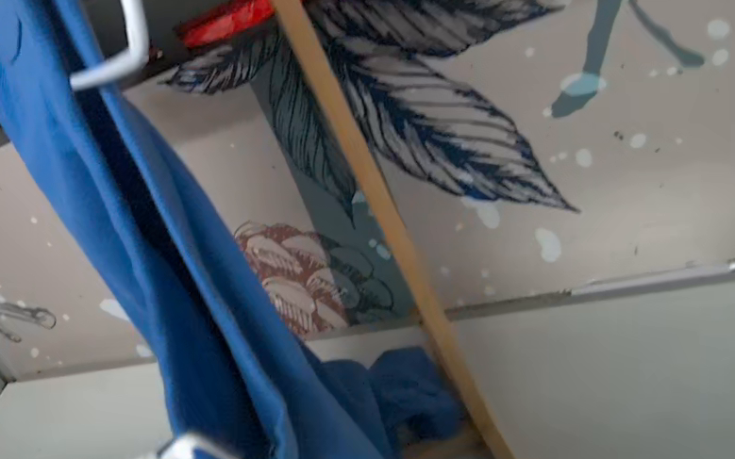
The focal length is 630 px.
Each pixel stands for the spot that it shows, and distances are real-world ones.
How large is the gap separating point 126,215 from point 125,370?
580mm

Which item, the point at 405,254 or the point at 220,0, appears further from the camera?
the point at 405,254

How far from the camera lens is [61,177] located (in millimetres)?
231

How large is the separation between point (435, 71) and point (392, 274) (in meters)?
0.195

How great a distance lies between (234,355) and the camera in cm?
22.5

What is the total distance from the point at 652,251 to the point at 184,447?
558 mm

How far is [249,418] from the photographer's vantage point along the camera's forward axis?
0.241 m

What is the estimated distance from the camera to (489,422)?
0.469m

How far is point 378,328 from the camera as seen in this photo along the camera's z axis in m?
0.665

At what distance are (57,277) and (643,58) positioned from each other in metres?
0.641

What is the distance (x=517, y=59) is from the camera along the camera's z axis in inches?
21.20

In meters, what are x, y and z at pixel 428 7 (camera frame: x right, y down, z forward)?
(0.042, -0.162, 0.521)

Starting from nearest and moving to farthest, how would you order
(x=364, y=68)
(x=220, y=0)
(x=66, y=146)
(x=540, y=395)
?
(x=66, y=146)
(x=220, y=0)
(x=540, y=395)
(x=364, y=68)

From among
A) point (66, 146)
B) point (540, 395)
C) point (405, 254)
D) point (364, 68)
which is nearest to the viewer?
point (66, 146)

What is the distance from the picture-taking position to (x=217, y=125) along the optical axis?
599mm

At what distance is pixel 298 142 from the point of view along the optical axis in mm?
601

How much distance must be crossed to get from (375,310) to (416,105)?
20.8cm

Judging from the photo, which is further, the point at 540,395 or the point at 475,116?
the point at 475,116

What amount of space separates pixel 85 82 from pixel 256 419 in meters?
0.134

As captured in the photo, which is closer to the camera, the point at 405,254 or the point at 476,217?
the point at 405,254

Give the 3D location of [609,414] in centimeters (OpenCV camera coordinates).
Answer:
(15.7, 11.7, 48.3)

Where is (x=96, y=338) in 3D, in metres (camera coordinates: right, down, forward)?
(-0.354, 0.134, 0.777)

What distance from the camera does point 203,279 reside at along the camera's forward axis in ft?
0.693
